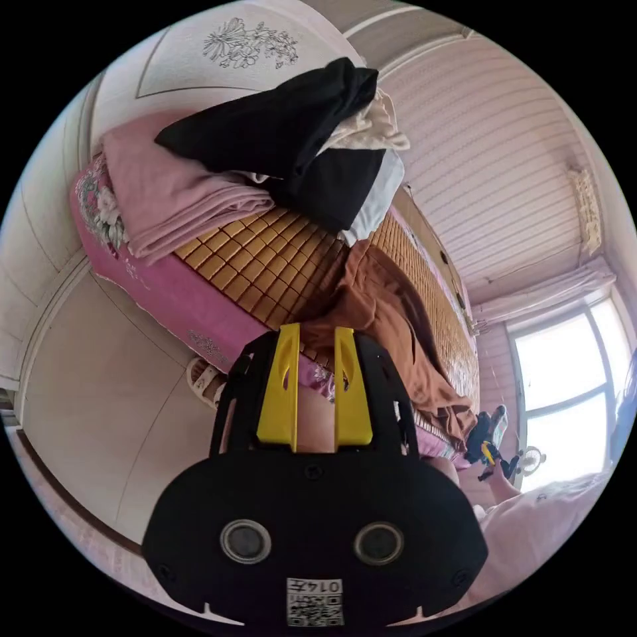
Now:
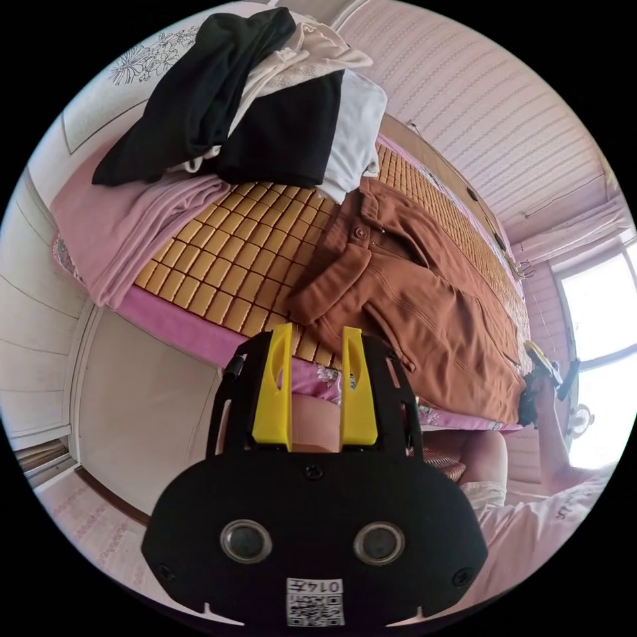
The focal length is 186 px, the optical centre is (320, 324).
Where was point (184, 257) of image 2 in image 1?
[227, 247]
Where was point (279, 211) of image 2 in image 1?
[304, 239]
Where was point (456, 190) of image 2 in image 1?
[431, 252]
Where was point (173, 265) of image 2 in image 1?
[215, 251]
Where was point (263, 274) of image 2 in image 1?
[288, 283]
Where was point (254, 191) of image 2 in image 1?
[287, 216]
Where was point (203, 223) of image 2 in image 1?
[246, 226]
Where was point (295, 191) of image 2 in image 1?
[315, 227]
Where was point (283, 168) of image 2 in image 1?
[325, 209]
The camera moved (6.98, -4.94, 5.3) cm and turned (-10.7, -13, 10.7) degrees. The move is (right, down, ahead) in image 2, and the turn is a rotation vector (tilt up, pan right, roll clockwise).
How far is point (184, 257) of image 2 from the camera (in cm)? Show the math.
Match in image 1: (227, 247)
Lens distortion: too large to triangulate
Depth ≈ 19.3 cm
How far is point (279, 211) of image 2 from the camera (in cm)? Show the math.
Match in image 1: (304, 239)
Lens distortion: too large to triangulate
Depth ≈ 25.7 cm
